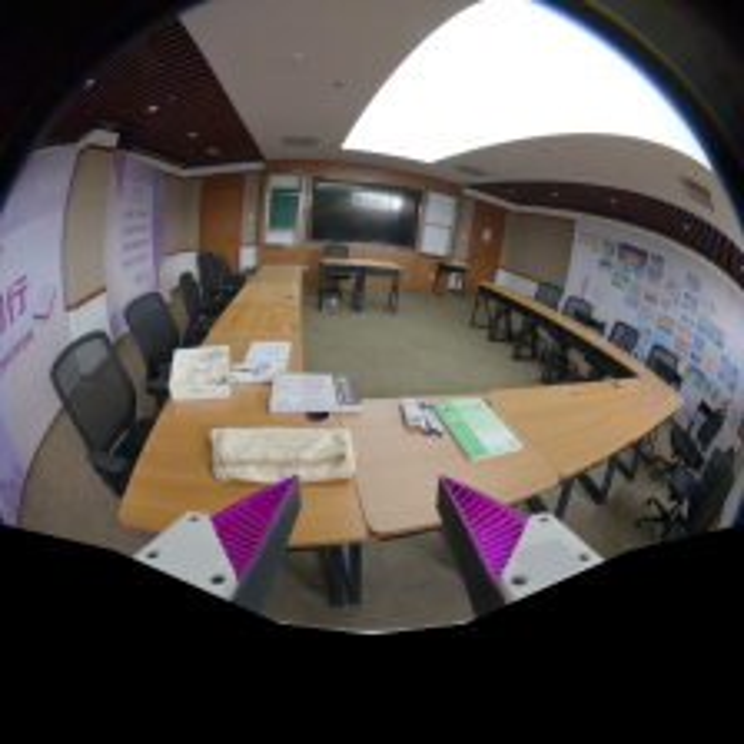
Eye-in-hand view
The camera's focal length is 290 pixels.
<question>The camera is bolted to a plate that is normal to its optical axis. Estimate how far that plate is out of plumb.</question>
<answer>28°</answer>
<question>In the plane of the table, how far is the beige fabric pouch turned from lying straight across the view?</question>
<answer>11°</answer>
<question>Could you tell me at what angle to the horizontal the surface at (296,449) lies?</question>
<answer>6°</answer>
